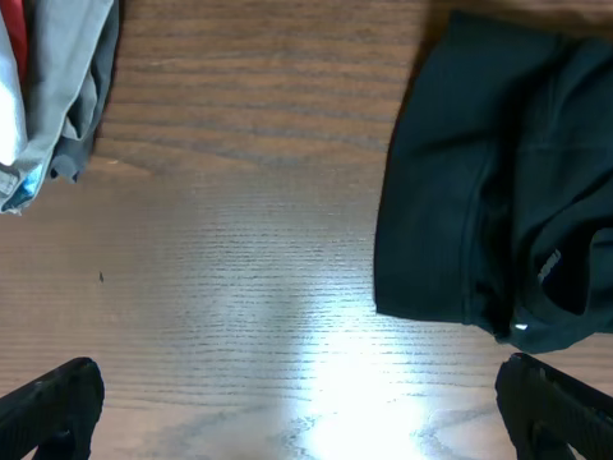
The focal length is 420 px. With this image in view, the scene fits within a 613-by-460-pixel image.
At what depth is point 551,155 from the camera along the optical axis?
0.746ft

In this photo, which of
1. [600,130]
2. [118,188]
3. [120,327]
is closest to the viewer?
[600,130]

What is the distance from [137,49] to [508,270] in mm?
270

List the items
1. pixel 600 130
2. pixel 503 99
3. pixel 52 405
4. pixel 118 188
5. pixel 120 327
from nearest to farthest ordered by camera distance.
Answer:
pixel 52 405, pixel 600 130, pixel 503 99, pixel 118 188, pixel 120 327

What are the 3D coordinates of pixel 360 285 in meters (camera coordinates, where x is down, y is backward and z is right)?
(0.039, -0.295, 0.038)

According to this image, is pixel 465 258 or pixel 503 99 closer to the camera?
pixel 503 99

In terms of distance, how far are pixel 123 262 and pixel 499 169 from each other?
0.854 ft

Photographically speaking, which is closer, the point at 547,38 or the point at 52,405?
the point at 52,405

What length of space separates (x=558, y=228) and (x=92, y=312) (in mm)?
313

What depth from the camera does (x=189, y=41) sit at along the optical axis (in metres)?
0.255

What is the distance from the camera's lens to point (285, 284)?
29.5cm

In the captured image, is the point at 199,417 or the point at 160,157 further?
the point at 199,417

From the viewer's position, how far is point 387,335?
30.5 centimetres

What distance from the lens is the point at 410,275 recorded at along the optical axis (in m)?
0.289

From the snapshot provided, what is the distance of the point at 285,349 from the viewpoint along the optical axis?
0.308 m

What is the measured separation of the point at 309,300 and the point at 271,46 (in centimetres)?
17.1

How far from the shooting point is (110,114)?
0.870 feet

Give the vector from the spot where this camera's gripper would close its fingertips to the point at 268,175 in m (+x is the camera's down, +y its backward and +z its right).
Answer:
(-0.070, -0.181, -0.023)

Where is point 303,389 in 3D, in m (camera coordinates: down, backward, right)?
(0.121, -0.316, -0.002)

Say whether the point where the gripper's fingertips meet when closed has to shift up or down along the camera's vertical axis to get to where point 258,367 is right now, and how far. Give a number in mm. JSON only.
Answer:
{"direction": "down", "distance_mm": 70}

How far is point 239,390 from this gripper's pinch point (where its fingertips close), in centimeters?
24.3

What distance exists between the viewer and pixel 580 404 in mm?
71

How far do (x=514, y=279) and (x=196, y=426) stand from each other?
25.6cm

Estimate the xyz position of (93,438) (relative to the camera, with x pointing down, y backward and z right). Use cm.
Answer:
(16.7, -32.6, -17.0)

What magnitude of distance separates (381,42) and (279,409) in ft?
0.889

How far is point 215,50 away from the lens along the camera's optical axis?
256 mm

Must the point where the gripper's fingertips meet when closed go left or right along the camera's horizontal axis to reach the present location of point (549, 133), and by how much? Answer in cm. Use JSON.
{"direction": "right", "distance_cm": 13.5}
